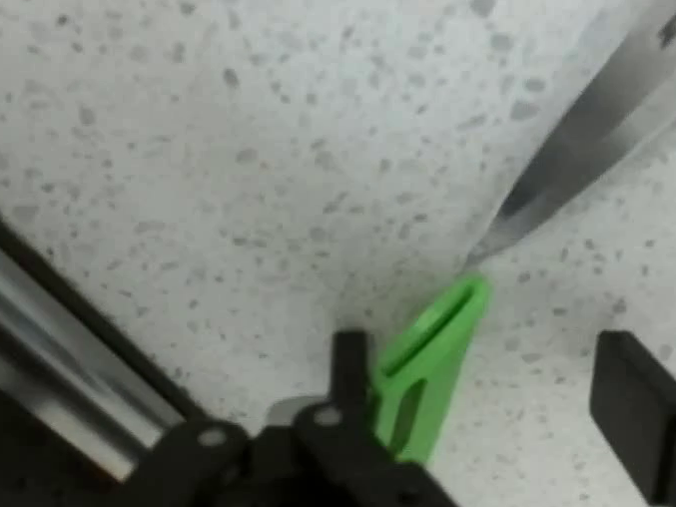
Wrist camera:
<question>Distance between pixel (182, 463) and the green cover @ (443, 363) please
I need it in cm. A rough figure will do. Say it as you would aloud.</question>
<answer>Seven centimetres</answer>
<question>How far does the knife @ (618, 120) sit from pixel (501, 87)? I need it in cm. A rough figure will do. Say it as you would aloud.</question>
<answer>Two centimetres</answer>
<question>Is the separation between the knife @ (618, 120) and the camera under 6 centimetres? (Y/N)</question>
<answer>N</answer>
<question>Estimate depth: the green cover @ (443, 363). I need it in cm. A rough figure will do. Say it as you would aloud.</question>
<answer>Sixteen centimetres</answer>
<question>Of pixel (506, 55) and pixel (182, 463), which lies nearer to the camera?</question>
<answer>Pixel (182, 463)</answer>
